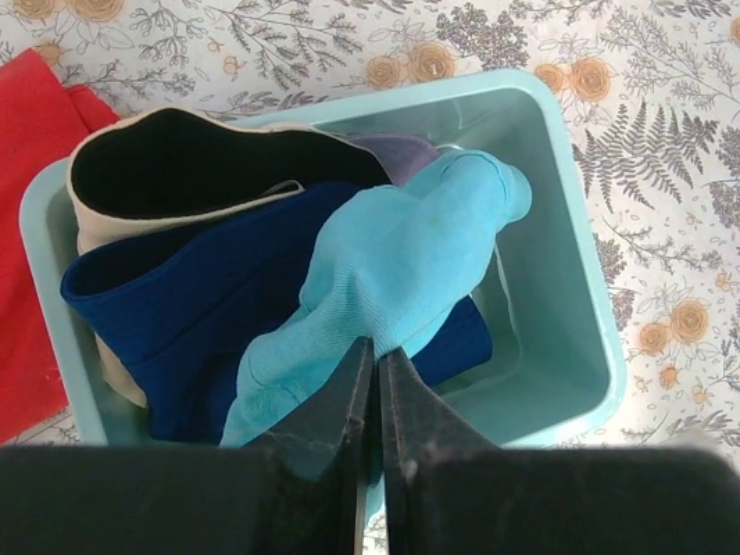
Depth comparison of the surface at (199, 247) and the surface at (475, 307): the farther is the surface at (475, 307).
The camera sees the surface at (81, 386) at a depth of 26.1 cm.
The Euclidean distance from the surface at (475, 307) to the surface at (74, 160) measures 26.5 cm.
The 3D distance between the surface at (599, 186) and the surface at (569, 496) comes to 49.0 cm.
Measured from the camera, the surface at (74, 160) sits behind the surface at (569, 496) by 18.0 cm.
